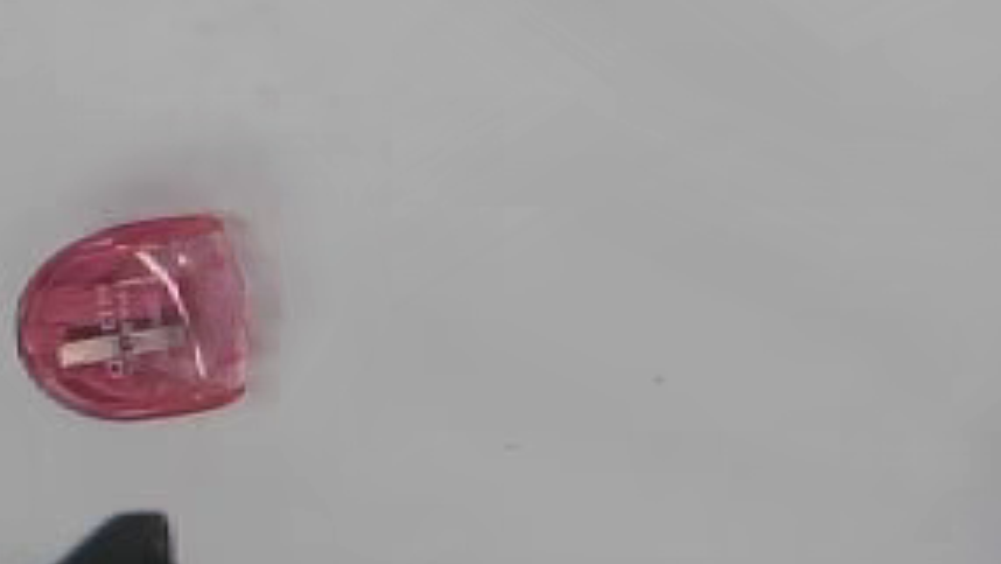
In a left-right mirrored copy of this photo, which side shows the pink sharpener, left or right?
Right
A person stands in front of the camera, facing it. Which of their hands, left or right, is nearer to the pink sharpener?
Right
